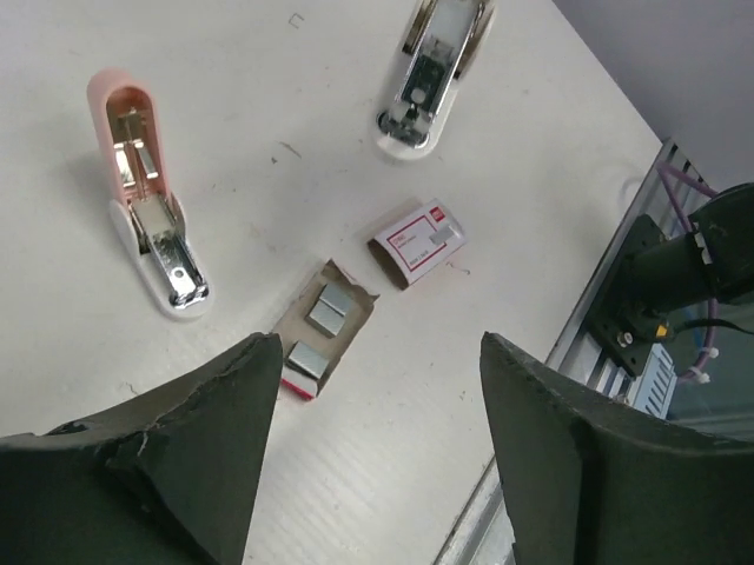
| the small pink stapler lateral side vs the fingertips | left |
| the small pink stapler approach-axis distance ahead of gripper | 8.1 centimetres |
